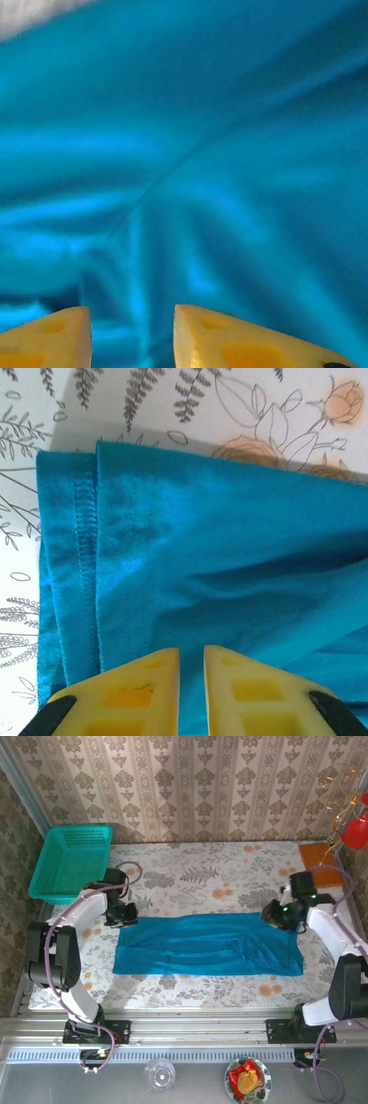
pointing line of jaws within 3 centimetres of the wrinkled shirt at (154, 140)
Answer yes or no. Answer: Yes.
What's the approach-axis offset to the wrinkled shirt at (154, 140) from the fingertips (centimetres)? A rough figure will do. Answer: 9
